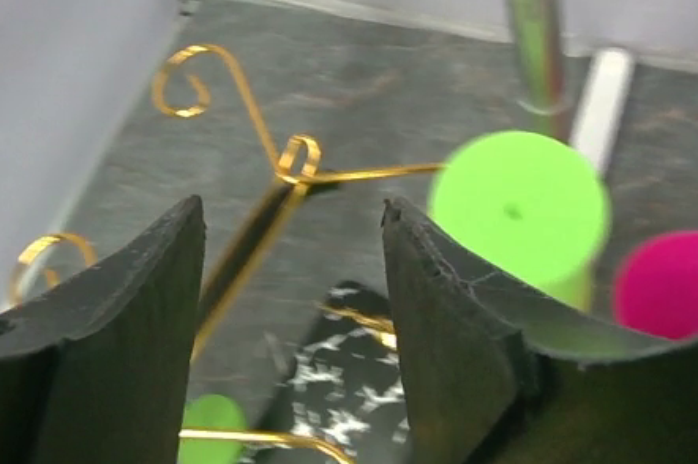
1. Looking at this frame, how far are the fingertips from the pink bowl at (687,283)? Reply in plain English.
I'd put it at 0.333 m.
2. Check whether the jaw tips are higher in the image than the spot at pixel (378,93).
No.
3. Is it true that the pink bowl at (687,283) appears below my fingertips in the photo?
Yes.
